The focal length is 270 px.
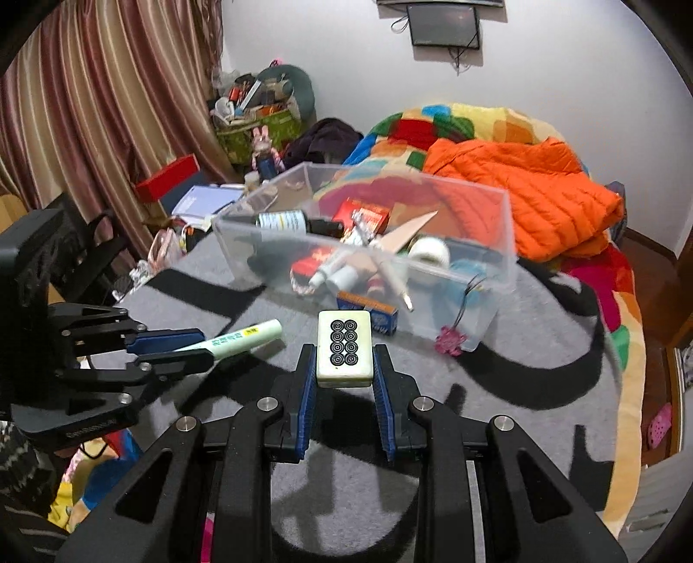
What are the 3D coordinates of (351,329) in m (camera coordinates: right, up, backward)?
(0.005, -0.019, -0.122)

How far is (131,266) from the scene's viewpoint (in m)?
1.43

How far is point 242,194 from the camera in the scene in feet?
2.92

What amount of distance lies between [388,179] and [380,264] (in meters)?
0.16

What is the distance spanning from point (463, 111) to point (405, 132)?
0.762 feet

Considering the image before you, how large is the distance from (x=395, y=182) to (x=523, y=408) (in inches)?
10.18

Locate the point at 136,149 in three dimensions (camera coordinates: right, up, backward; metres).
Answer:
(-1.305, 0.881, -1.162)

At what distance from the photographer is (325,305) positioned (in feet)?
0.78

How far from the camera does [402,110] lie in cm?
141.9

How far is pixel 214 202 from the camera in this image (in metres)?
0.85

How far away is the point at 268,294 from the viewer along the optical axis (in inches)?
10.16

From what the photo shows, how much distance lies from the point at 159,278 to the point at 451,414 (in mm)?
361

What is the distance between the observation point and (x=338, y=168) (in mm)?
308

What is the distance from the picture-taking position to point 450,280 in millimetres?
152

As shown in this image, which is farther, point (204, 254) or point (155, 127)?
point (155, 127)

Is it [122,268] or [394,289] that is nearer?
[394,289]

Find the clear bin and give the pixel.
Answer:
(498, 268)

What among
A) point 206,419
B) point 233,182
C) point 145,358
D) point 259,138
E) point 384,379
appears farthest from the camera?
point 233,182
